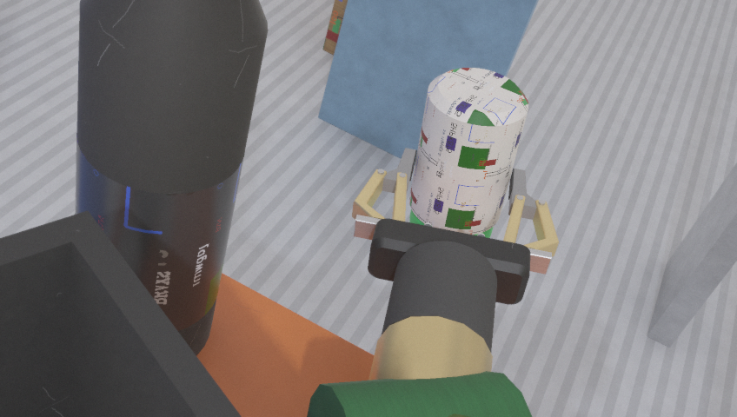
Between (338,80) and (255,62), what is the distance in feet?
5.485

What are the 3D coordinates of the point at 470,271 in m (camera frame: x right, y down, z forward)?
(0.058, 0.036, 0.489)

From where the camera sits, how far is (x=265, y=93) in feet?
7.153

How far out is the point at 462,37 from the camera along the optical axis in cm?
186.2

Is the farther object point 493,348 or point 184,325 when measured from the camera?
point 493,348

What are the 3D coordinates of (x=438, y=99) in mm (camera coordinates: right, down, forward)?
(47, -73, 571)

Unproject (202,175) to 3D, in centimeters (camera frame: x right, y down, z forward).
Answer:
(-8.4, -1.7, 43.0)

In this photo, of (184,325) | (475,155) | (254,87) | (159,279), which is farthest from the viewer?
(475,155)

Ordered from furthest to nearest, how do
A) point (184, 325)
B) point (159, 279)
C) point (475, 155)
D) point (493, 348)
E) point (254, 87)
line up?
point (493, 348)
point (475, 155)
point (184, 325)
point (159, 279)
point (254, 87)

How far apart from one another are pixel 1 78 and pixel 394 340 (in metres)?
1.786

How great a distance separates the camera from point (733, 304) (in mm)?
2022

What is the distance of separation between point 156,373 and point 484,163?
0.342 metres

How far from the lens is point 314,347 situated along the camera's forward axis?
1.899 feet

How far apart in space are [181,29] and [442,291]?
200 mm

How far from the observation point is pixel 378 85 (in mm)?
2023

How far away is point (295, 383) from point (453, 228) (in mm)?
159

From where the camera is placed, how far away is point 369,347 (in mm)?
1659

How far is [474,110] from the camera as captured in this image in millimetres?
560

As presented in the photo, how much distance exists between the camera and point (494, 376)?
428mm

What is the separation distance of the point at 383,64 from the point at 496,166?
143.5 cm

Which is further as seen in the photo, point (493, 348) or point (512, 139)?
point (493, 348)

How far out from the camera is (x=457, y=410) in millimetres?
399

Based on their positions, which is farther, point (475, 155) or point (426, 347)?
point (475, 155)
